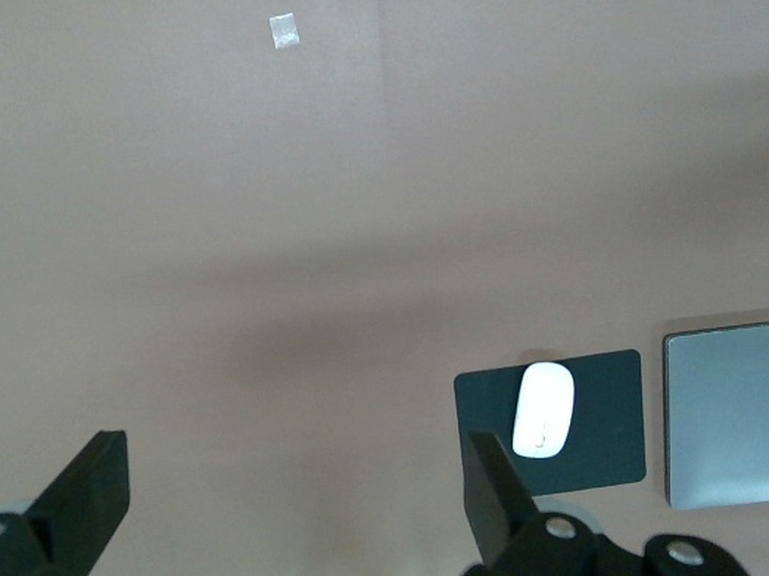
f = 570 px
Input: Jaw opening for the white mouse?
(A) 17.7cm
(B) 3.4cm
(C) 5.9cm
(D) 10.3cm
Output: (C) 5.9cm
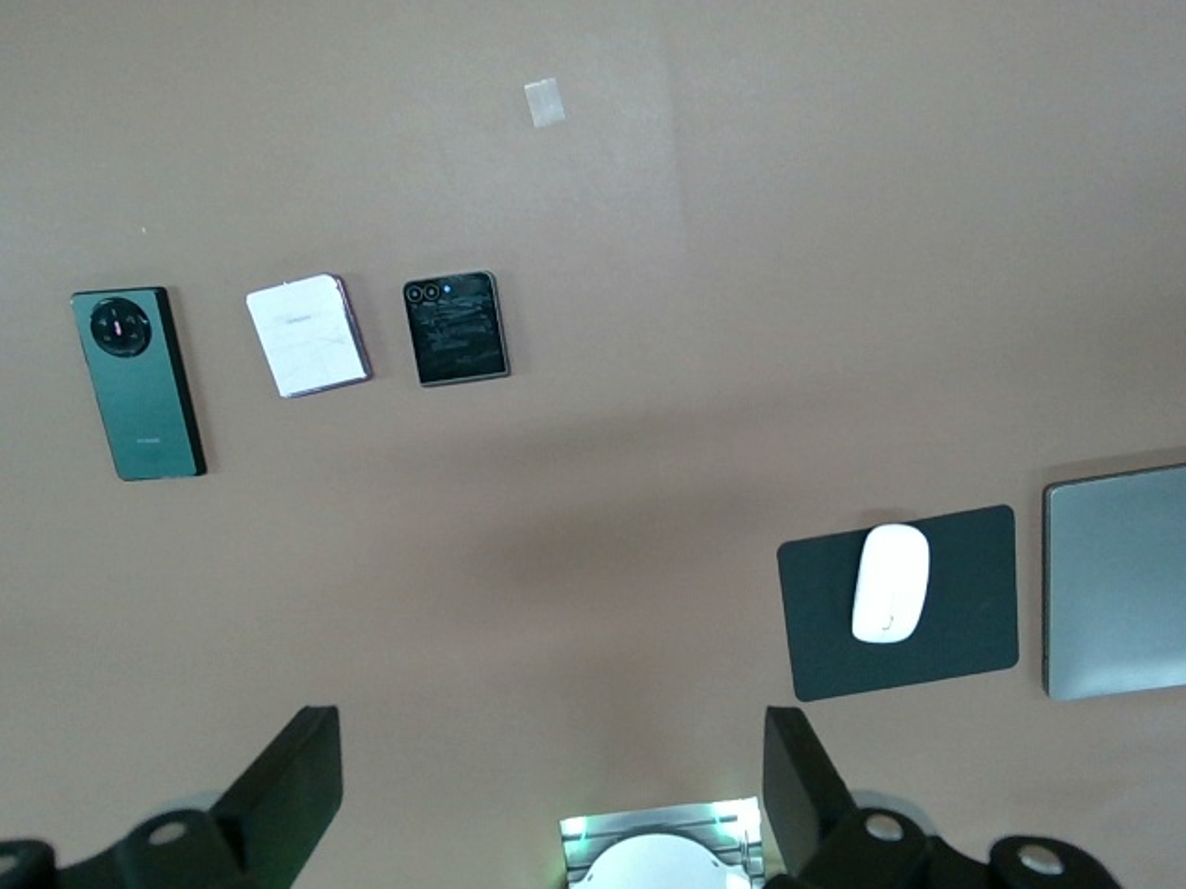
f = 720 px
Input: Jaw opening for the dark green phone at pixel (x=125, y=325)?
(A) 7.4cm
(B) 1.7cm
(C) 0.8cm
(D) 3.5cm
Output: (A) 7.4cm
